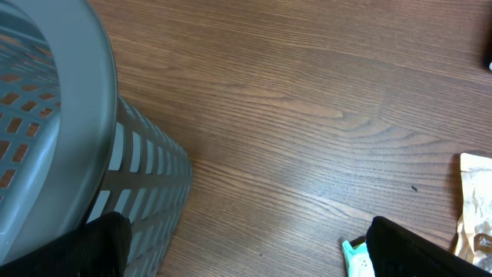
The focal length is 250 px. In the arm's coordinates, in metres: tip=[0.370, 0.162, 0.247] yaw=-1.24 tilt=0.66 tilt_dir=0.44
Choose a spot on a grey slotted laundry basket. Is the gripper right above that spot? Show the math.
Grey slotted laundry basket: pixel (97, 100)
Spot straight below the gripper: (262, 200)
Gap right in the picture ≈ -0.049 m
Gap up in the picture ≈ 0.043 m
Picture right, in the arm's axes = (cos(yaw), sin(yaw)) = (cos(-1.24), sin(-1.24)) = (0.325, -0.946)
Picture up, in the arm's axes = (-sin(yaw), cos(yaw)) = (0.946, 0.325)
Move = gap right * picture right + gap up * picture up = -0.049 * (0.325, -0.946) + 0.043 * (0.946, 0.325) = (0.025, 0.060) m
New position = tip + move = (0.370, 0.162) + (0.025, 0.060) = (0.395, 0.222) m
Distance to move = sqrt(0.025^2 + 0.060^2) = 0.065 m
Lined up (within 0.02 m)? 0.065 >= 0.02, so no
